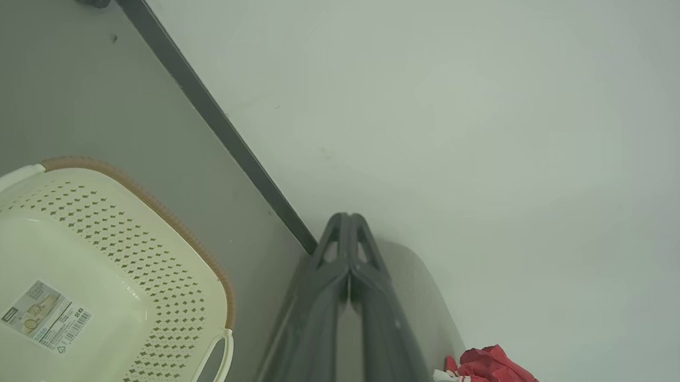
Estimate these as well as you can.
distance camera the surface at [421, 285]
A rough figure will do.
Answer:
Approximately 699 mm.
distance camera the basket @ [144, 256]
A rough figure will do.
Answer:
Approximately 410 mm.
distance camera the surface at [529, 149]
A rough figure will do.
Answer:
Approximately 600 mm.
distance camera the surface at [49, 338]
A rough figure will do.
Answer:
Approximately 361 mm.
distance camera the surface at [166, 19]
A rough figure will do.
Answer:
Approximately 556 mm.
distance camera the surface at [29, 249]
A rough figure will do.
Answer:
Approximately 368 mm.
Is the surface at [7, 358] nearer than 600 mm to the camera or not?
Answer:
Yes.
